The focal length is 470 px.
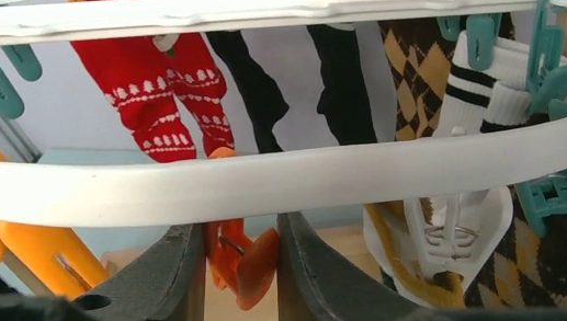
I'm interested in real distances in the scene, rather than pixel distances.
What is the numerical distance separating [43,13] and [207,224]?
5.36 inches

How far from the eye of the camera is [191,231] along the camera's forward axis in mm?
111

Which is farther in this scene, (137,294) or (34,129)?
(34,129)

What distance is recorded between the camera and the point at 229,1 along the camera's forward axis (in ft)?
0.699

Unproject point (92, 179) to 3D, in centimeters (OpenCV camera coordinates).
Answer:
(-4.5, 0.4, 10.8)

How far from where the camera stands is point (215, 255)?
0.439 ft

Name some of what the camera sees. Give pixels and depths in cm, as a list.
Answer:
- orange clip [246,265]: 13.5 cm

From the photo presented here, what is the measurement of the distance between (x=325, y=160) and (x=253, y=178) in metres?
0.018

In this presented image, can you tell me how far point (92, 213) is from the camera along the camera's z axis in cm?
11.0

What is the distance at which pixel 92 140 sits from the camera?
94.4cm

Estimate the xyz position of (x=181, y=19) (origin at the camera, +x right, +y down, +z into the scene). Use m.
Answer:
(-0.046, -0.063, 0.208)

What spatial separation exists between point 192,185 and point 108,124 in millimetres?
849

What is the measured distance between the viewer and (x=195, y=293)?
9.7cm

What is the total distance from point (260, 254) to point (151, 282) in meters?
0.056

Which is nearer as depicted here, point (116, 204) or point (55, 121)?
point (116, 204)

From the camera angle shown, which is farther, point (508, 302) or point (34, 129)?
point (34, 129)

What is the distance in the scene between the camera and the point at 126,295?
75mm

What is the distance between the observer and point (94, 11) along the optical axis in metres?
0.198
